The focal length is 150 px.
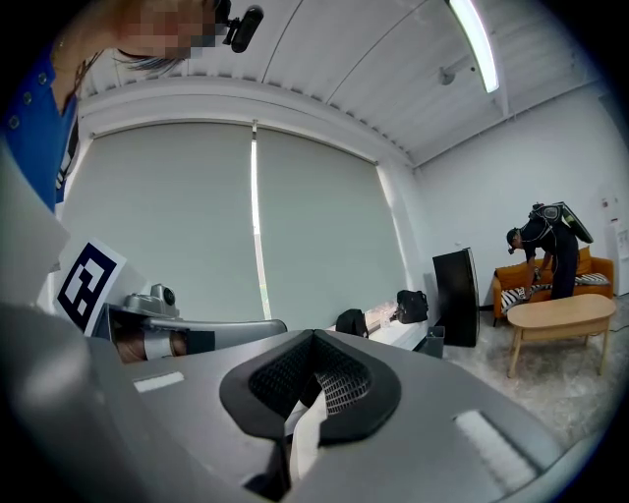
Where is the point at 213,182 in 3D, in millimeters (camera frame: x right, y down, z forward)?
(-707, -516, 877)

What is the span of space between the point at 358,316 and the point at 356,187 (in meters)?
1.38

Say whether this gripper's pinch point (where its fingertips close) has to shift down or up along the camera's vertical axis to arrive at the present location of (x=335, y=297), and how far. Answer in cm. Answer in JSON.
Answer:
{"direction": "down", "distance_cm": 28.6}

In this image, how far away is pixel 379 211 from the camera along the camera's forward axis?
68.55 inches

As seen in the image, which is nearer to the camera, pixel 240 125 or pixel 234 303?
pixel 234 303

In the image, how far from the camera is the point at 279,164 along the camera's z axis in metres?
1.16

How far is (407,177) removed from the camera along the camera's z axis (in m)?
2.08

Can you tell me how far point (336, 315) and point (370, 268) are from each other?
0.59 meters

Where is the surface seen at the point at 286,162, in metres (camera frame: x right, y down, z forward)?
(-0.244, -0.827, 1.196)

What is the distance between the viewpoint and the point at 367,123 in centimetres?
156.5

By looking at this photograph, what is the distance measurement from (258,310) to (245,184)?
0.90 m

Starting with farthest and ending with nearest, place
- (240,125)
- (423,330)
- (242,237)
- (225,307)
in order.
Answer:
1. (423,330)
2. (240,125)
3. (242,237)
4. (225,307)

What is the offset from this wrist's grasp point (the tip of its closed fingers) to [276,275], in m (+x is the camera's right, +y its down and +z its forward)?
(-0.241, 0.084, 0.868)

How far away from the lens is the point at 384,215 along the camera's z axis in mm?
1785

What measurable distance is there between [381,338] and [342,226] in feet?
3.68

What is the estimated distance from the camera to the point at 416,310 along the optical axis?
139.7cm

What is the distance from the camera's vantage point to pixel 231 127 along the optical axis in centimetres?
99.5

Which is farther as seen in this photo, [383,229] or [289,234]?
[383,229]

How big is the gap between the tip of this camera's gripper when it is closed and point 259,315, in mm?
901

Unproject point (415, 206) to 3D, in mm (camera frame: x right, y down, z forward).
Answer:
(1527, -729, 1939)

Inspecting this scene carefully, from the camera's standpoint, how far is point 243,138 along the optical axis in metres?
1.04

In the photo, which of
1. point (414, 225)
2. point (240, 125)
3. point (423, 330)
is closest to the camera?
point (240, 125)

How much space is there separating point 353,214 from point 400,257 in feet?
2.98

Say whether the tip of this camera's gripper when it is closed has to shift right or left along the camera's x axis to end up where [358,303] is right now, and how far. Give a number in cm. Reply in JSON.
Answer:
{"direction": "right", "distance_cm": 40.4}

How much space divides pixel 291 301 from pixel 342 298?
445mm

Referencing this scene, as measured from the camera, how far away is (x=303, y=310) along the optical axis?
1012mm

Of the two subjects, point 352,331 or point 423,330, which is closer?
point 352,331
